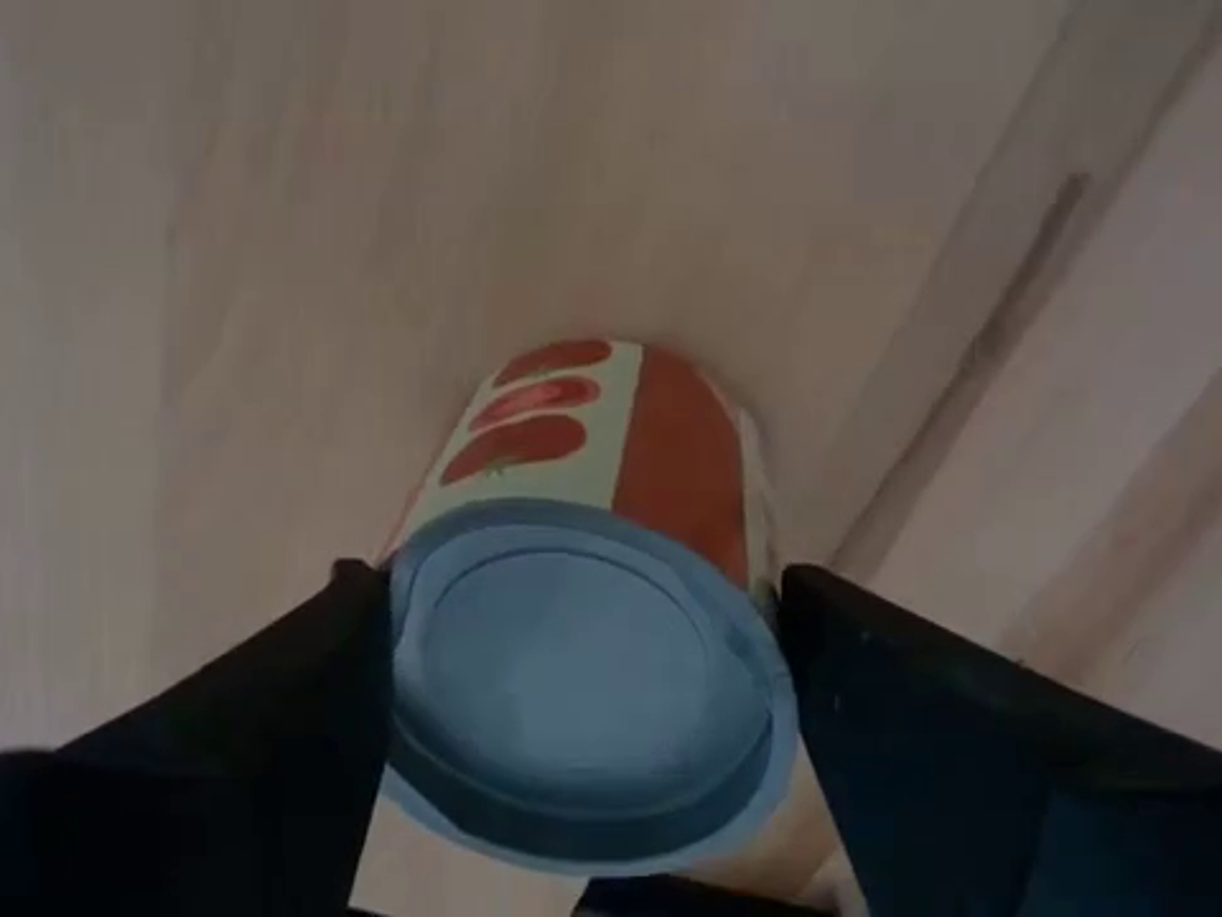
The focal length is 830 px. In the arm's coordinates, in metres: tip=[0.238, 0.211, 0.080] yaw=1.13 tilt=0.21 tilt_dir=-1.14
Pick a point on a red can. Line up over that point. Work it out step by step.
Red can: pixel (591, 648)
Going straight down, the gripper lands at: (609, 610)
Gap right in the picture ≈ -0.001 m
Gap up in the picture ≈ -0.004 m
Picture right, in the arm's axes = (cos(yaw), sin(yaw)) = (cos(1.13), sin(1.13)) = (0.427, 0.904)
Picture up, in the arm's axes = (-sin(yaw), cos(yaw)) = (-0.904, 0.427)
Move = gap right × picture right + gap up × picture up = -0.001 × (0.427, 0.904) + (-0.004) × (-0.904, 0.427) = (0.003, -0.003) m
New position = tip + move = (0.238, 0.211) + (0.003, -0.003) = (0.241, 0.208) m
Distance to move = √(0.003² + (-0.003)²) = 0.004 m
Lined up already (within 0.02 m)? 0.004 < 0.02, so yes
